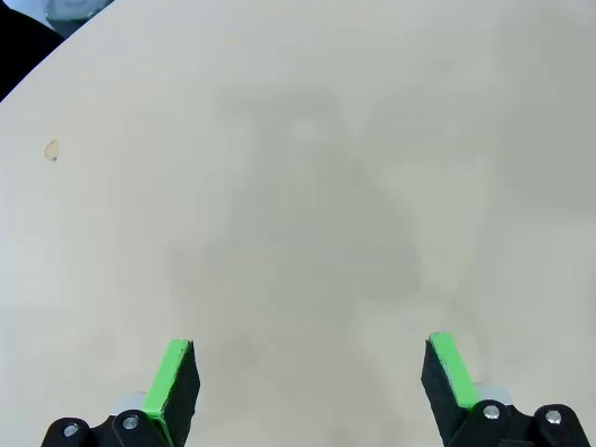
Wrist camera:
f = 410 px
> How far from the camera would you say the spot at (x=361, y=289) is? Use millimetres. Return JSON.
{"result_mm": 246}
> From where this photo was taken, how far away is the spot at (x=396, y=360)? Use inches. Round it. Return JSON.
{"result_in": 9}
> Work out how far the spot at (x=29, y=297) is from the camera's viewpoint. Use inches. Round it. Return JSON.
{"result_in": 11}
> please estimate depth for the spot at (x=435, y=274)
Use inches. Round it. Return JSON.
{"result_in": 9}
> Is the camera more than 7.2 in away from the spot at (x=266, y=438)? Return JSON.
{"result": true}
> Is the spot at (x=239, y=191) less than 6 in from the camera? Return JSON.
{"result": false}
